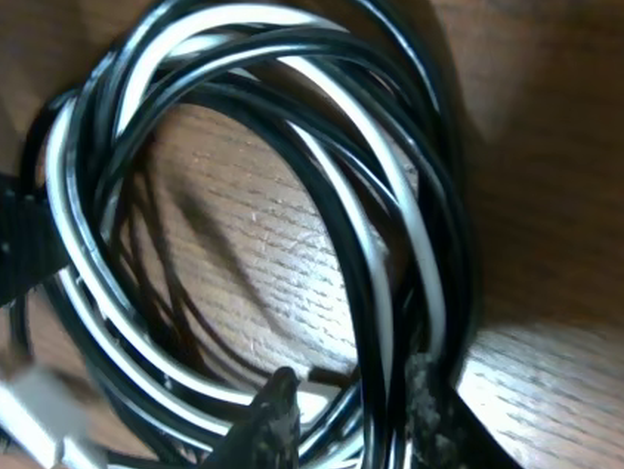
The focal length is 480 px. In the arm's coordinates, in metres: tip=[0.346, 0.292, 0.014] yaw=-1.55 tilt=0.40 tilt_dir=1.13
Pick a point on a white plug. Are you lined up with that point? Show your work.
White plug: at (21, 406)
Going straight down, the gripper lands at: (358, 389)
Gap right in the image ≈ -0.117 m
Gap up in the image ≈ -0.034 m
Image right, in the arm's axes = (cos(yaw), sin(yaw)) = (cos(-1.55), sin(-1.55)) = (0.021, -1.000)
Image up, in the arm's axes = (-sin(yaw), cos(yaw)) = (1.000, 0.021)
Move = gap right * image right + gap up * image up = -0.117 * (0.021, -1.000) + (-0.034) * (1.000, 0.021) = (-0.036, 0.116) m
New position = tip + move = (0.346, 0.292) + (-0.036, 0.116) = (0.310, 0.408) m
Distance to move = sqrt((-0.036)^2 + 0.116^2) = 0.121 m
Lined up (within 0.02 m)? 0.121 >= 0.02, so no
